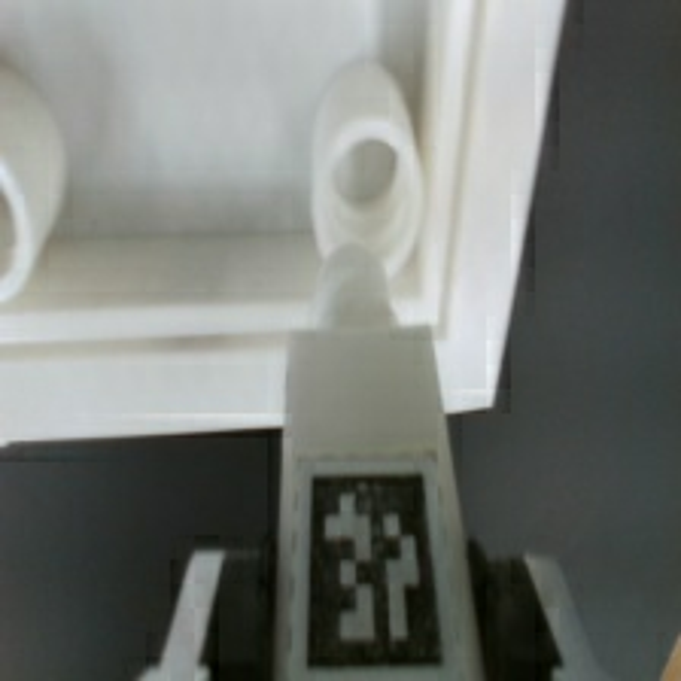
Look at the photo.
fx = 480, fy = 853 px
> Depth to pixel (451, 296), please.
6.3 inches
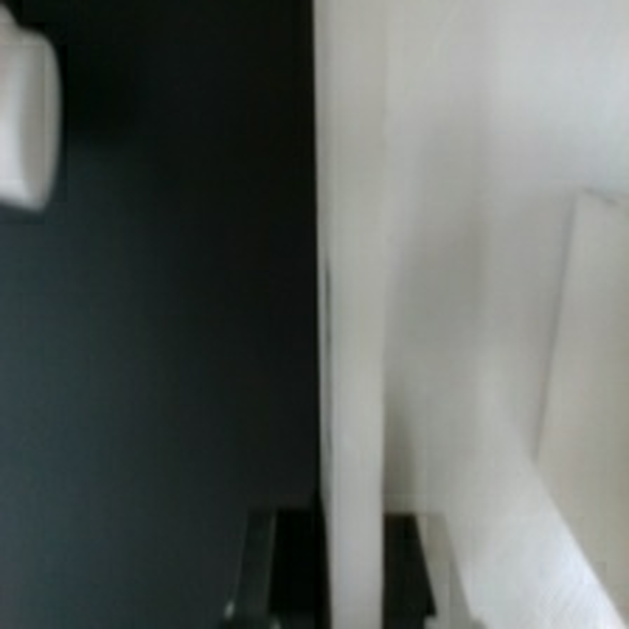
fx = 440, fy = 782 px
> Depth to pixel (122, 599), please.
5.0 inches
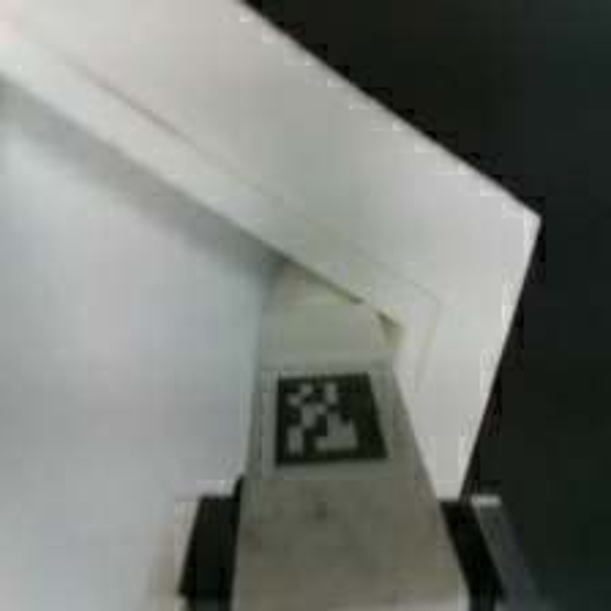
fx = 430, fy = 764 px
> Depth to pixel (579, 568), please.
6.8 inches
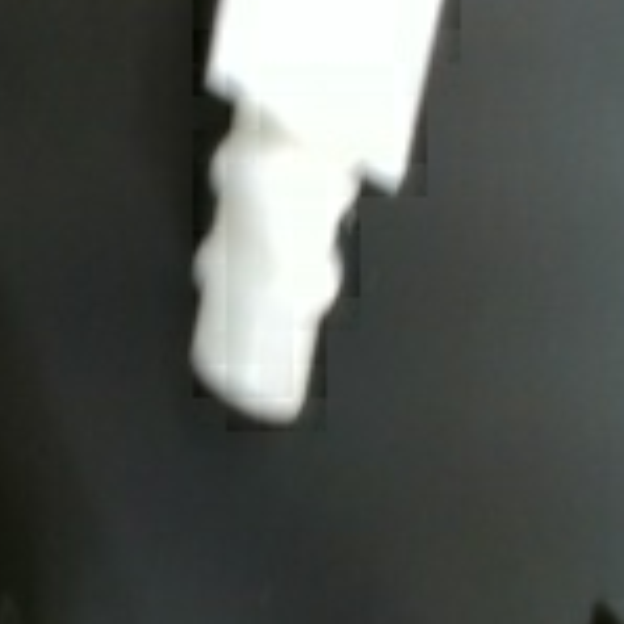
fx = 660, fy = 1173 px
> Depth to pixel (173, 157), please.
4.9 inches
